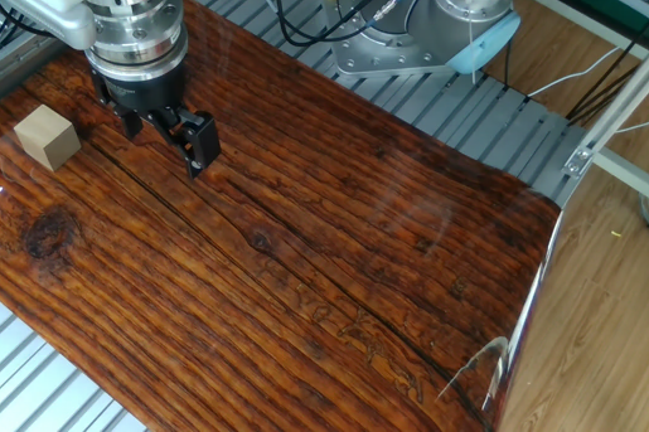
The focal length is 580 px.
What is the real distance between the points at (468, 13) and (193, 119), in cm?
48.8
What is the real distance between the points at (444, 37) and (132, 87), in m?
0.55
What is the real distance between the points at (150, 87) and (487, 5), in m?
0.54
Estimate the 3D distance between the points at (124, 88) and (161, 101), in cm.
3.6
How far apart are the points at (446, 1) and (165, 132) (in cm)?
49.6
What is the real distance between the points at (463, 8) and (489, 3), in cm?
3.5
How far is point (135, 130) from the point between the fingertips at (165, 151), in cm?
4.4
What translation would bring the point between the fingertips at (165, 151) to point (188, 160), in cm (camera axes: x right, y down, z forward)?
3.3, 1.4, -5.6
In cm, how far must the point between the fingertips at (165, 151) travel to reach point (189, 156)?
7.3
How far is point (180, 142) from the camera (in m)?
0.58
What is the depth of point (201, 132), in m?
0.55
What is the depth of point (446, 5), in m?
0.83
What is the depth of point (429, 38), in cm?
90.8
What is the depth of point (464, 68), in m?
0.89
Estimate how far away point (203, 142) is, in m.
0.56
